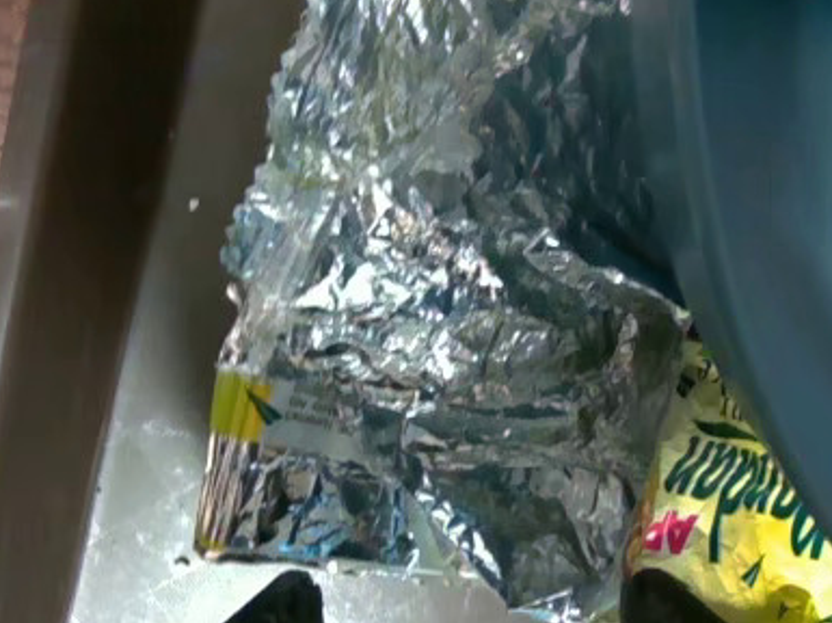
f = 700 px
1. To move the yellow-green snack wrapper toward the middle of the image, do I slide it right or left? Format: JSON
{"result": "left"}
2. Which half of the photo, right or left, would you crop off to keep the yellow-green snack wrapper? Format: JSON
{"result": "left"}
